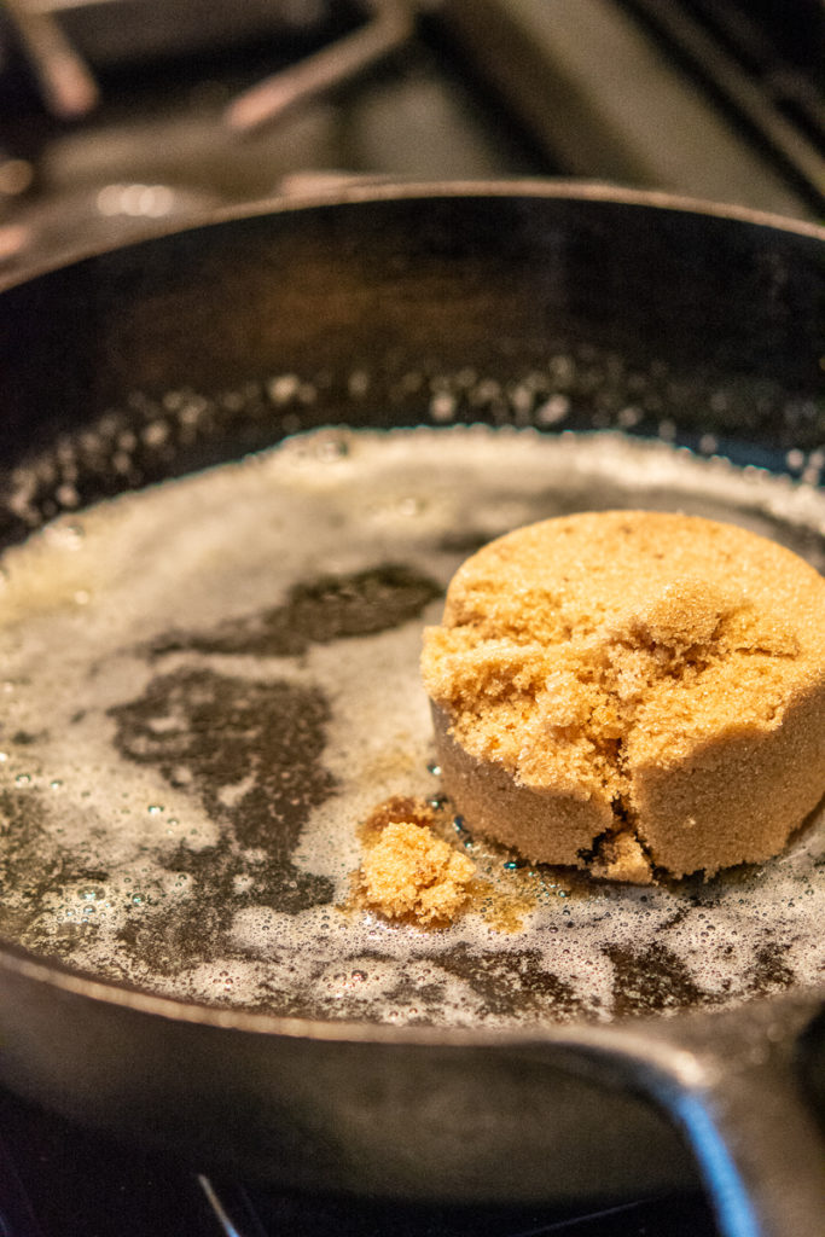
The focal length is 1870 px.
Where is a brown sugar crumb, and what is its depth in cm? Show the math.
Pixel: (414, 875)
Endpoints: (365, 855), (469, 895)
Size in pixels = √((469 - 365)² + (895 - 855)²) = 111 px
Real size ≈ 2.0 cm
Distance = focal length × real size / size in pixels = 1870 × 2.0 / 111 = 33.7 cm
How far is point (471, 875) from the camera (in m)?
0.336
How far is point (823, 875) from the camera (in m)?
0.337
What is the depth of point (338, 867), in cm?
34.5
